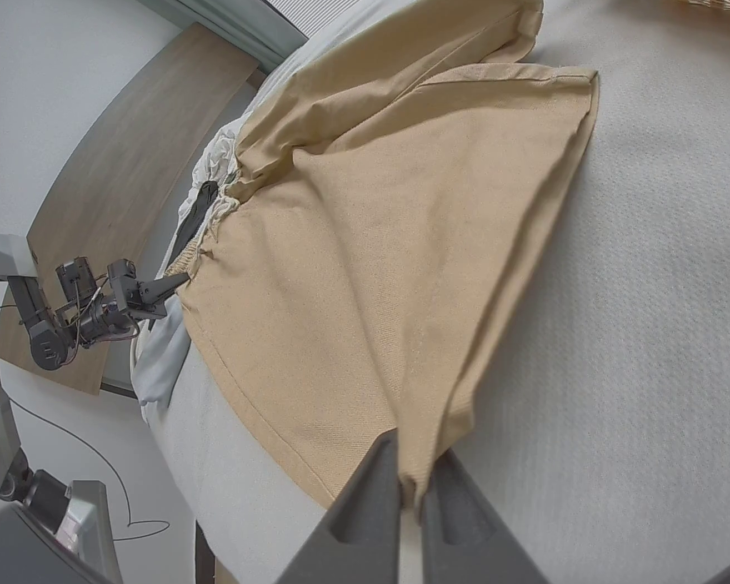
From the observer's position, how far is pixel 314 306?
6.80 inches

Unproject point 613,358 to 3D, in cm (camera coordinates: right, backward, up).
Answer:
(7.4, -6.6, -2.1)

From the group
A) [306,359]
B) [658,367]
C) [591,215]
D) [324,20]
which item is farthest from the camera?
[324,20]

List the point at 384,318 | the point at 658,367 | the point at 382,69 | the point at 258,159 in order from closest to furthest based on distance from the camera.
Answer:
1. the point at 658,367
2. the point at 384,318
3. the point at 382,69
4. the point at 258,159

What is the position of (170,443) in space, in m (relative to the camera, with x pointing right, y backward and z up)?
(-0.275, -0.340, -0.208)

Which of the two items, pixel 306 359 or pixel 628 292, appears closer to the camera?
pixel 628 292

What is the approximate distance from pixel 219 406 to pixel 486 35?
0.36 metres

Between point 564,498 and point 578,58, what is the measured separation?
203 mm

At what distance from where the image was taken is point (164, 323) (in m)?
0.44

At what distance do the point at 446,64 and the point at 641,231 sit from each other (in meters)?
0.16

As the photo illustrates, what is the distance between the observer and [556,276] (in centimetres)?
8.7

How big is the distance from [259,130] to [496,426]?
1.252ft

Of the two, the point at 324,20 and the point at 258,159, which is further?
the point at 324,20

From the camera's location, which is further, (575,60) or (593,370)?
(575,60)

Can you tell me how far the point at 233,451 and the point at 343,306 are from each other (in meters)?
0.17

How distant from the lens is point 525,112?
11.0cm

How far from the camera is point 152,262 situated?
0.86 m

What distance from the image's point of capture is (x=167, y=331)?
42.7 cm

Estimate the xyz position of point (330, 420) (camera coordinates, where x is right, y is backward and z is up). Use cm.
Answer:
(-1.8, -13.6, -6.3)

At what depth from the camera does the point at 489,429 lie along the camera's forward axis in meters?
0.09

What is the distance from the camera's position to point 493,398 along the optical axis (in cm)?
9.2

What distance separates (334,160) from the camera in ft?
0.66
